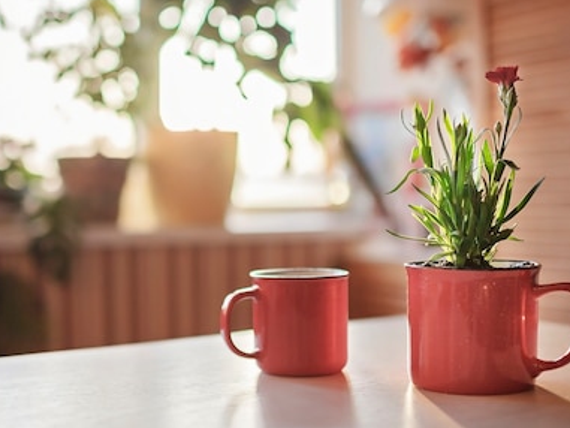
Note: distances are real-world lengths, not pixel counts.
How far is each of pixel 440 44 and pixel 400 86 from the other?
0.41m

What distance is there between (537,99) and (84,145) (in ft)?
3.87

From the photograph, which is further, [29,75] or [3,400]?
[29,75]

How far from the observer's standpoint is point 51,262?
6.32 feet

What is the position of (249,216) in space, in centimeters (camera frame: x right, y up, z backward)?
(-11, -1, -272)

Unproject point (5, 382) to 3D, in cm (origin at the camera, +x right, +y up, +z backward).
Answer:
(-25, -15, -80)

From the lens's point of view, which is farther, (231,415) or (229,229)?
(229,229)

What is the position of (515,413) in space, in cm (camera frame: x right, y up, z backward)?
(17, -15, -67)

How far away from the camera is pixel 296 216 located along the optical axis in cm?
280

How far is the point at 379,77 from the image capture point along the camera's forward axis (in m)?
2.83

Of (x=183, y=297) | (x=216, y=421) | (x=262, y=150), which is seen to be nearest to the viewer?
(x=216, y=421)

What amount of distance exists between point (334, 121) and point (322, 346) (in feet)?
4.76

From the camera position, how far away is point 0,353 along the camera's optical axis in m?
1.88

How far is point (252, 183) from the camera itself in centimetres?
278

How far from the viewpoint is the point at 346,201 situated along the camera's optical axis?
9.23 ft

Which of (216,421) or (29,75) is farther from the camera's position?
(29,75)

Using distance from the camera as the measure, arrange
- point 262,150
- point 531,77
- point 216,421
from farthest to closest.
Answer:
point 262,150
point 531,77
point 216,421

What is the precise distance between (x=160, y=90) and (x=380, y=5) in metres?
0.61

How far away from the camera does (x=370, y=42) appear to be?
9.45ft

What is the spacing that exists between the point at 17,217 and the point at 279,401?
5.03 ft

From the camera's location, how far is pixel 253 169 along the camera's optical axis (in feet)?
8.94

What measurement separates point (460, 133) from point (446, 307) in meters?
0.15

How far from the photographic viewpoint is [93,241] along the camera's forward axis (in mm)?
2112
